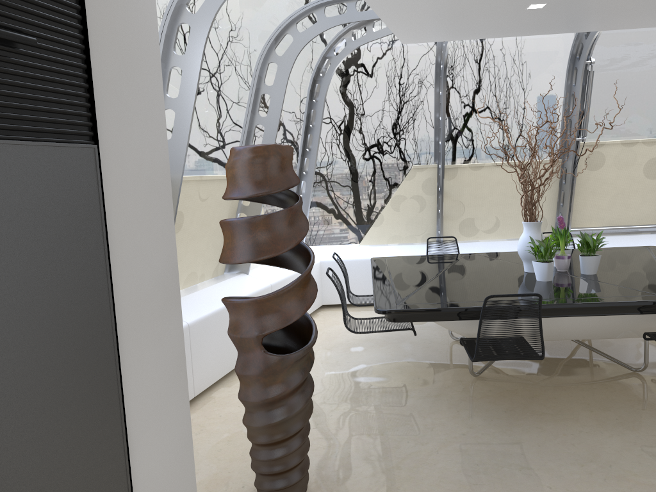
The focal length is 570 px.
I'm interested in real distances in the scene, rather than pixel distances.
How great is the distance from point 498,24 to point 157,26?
361 cm

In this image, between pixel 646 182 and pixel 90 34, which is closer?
pixel 90 34

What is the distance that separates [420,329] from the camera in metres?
6.04

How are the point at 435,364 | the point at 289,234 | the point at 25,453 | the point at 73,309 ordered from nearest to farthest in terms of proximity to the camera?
the point at 25,453 → the point at 73,309 → the point at 289,234 → the point at 435,364

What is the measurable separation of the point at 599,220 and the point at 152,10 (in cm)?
662

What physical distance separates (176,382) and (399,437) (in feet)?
5.83

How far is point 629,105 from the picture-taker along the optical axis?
6.79 metres

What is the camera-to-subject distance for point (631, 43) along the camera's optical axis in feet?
21.1

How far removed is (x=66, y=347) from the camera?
175 centimetres

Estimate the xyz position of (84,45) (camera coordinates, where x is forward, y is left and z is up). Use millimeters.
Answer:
(1850, 792, 652)

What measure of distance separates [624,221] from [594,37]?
2.50m

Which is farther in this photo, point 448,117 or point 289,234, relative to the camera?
point 448,117

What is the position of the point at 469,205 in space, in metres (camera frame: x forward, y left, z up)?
(7.31, -1.82, 0.52)

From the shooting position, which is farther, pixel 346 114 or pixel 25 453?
pixel 346 114

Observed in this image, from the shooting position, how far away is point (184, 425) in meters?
2.39

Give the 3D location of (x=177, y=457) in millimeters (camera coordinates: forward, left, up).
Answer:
(2343, 620, -873)

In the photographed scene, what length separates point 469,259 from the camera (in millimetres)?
5764

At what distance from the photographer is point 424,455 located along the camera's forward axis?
11.0 ft

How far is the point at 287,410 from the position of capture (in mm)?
2820

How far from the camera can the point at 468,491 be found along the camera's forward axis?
295cm

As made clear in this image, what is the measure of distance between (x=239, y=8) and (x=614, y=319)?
3.71 meters

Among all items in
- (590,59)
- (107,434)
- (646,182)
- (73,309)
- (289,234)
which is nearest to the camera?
(73,309)

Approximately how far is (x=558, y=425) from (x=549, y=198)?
421 centimetres
